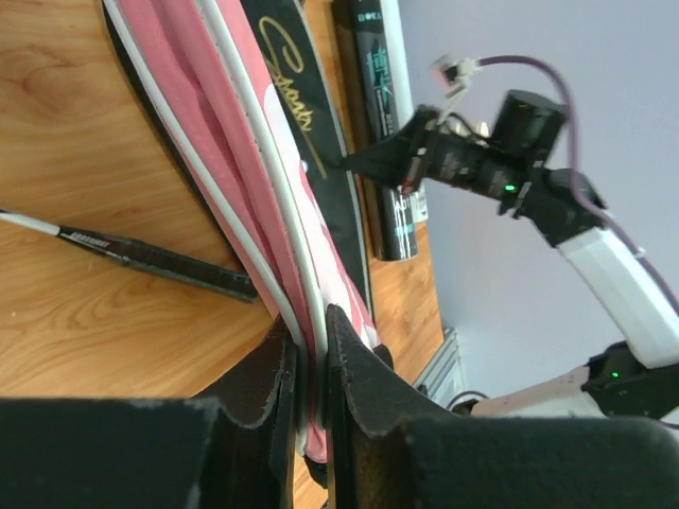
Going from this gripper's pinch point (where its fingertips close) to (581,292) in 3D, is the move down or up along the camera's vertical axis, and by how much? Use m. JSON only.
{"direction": "down", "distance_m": 0.053}

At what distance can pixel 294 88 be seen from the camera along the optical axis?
0.54 meters

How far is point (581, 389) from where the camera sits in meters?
0.58

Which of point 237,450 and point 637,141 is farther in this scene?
point 637,141

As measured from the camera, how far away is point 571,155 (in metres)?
0.80

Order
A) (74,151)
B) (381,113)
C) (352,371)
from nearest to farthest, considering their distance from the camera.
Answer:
(352,371) → (74,151) → (381,113)

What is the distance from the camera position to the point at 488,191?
1.744 feet

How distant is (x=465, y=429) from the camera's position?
0.110ft

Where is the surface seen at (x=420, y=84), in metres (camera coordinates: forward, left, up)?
(0.927, -0.161, 0.340)

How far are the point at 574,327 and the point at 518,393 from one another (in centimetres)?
32.5

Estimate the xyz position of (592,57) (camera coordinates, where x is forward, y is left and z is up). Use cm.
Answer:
(77.2, -41.5, 32.4)

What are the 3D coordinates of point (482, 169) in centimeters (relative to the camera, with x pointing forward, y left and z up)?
(52.4, -15.9, 9.6)

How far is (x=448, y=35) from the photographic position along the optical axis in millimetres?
872

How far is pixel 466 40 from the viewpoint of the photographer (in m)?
0.86

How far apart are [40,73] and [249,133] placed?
314mm

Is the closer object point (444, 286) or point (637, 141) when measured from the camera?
point (637, 141)

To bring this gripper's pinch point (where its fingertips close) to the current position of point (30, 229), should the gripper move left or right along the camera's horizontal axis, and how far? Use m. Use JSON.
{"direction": "left", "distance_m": 0.216}

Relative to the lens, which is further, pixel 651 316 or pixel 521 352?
pixel 521 352

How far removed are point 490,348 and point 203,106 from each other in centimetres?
101.9

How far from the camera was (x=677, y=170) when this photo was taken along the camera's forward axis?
0.76 meters

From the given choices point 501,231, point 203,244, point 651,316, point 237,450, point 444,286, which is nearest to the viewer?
point 237,450

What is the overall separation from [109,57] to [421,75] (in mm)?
677

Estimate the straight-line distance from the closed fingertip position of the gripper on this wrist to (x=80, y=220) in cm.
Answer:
28.5

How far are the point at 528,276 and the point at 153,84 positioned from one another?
36.74 inches

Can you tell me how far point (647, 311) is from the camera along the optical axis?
1.663 feet

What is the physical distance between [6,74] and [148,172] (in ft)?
0.41

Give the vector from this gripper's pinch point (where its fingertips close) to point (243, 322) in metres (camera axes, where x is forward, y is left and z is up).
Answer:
(0.350, 0.097, -0.056)
